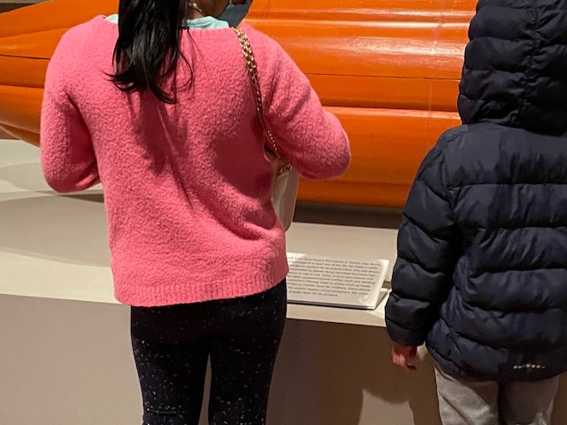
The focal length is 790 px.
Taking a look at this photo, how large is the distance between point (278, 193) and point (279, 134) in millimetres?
182

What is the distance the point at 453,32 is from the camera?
2109 millimetres

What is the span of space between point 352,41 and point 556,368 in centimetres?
114

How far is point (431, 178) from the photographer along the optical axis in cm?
128

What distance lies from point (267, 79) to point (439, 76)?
3.27 ft

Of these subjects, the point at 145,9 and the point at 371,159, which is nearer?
the point at 145,9

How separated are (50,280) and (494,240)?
44.2 inches

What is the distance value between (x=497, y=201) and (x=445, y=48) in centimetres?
94

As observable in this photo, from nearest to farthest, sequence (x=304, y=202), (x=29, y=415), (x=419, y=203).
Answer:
(x=419, y=203) < (x=29, y=415) < (x=304, y=202)

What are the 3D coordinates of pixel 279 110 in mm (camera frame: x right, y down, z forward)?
(-6, -153, 1184)

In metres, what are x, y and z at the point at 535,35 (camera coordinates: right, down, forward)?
(0.39, -0.27, 1.20)

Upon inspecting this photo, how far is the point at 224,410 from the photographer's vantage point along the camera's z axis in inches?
54.0

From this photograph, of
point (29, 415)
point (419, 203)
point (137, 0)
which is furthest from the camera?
point (29, 415)

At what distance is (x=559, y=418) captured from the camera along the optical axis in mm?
1559

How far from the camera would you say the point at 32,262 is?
6.77 ft

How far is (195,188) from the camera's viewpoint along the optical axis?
4.00 feet

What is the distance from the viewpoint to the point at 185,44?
3.76ft

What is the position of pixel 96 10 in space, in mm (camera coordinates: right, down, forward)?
(-577, -622, 2460)

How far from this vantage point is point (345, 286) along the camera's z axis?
1809mm

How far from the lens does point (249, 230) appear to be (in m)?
1.26

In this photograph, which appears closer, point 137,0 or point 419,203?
point 137,0

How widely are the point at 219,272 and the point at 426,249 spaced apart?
34cm
